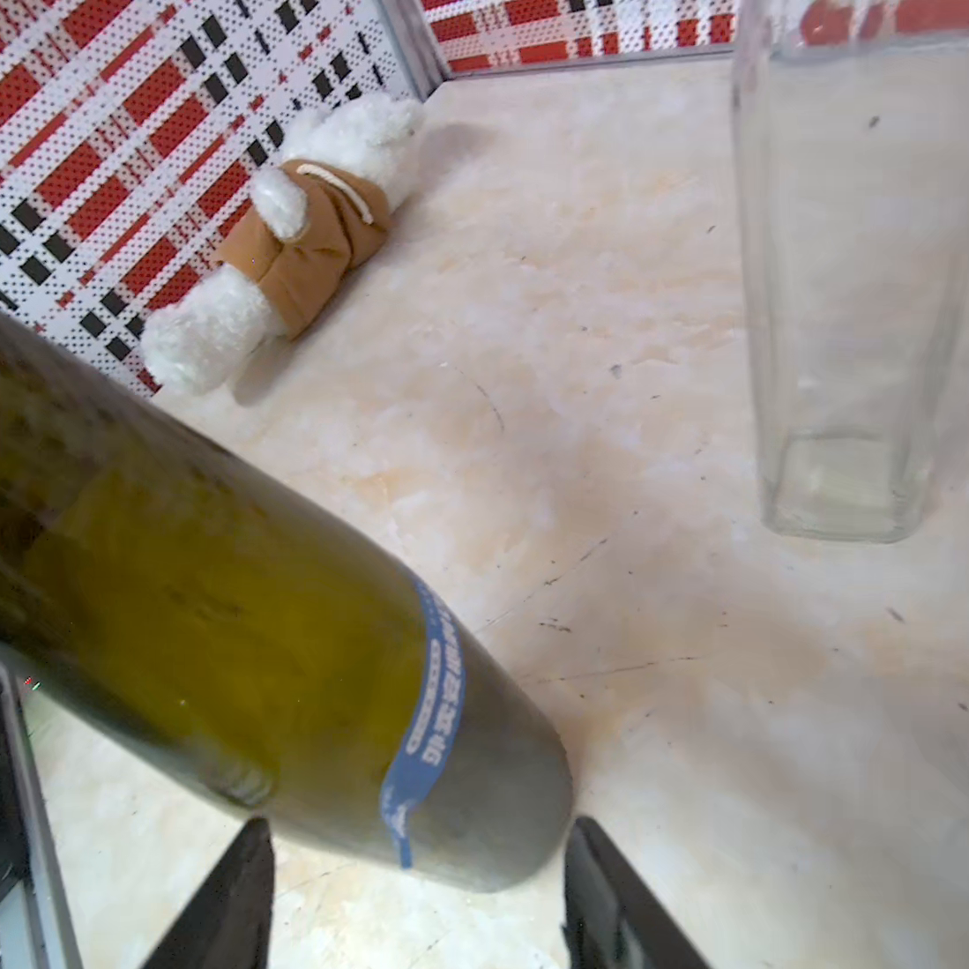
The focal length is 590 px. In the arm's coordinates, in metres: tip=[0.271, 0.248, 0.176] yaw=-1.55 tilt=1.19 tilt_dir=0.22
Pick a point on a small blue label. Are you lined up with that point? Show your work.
Small blue label: pixel (417, 765)
Where the gripper would land if lowered vertically: (614, 958)
Gap right in the picture ≈ -0.017 m
Gap up in the picture ≈ 0.027 m
Picture right, in the arm's axes = (cos(yaw), sin(yaw)) = (cos(-1.55), sin(-1.55)) = (0.021, -1.000)
Picture up, in the arm's axes = (-sin(yaw), cos(yaw)) = (1.000, 0.021)
Move = gap right × picture right + gap up × picture up = -0.017 × (0.021, -1.000) + 0.027 × (1.000, 0.021) = (0.027, 0.018) m
Target = tip + move = (0.271, 0.248) + (0.027, 0.018) = (0.298, 0.266) m
Distance to move = √(0.027² + 0.018²) = 0.032 m
Lined up (within 0.02 m)? 0.032 ≥ 0.02, so no
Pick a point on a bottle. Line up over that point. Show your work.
Bottle: pixel (235, 633)
Where the gripper would land if lowered vertically: (614, 958)
Gap right in the picture ≈ -0.027 m
Gap up in the picture ≈ 0.035 m
Picture right, in the arm's axes = (cos(yaw), sin(yaw)) = (cos(-1.55), sin(-1.55)) = (0.021, -1.000)
Picture up, in the arm's axes = (-sin(yaw), cos(yaw)) = (1.000, 0.021)
Move = gap right × picture right + gap up × picture up = -0.027 × (0.021, -1.000) + 0.035 × (1.000, 0.021) = (0.034, 0.028) m
Target = tip + move = (0.271, 0.248) + (0.034, 0.028) = (0.305, 0.276) m
Distance to move = √(0.034² + 0.028²) = 0.044 m
Already lined up (within 0.02 m)? 0.044 ≥ 0.02, so no
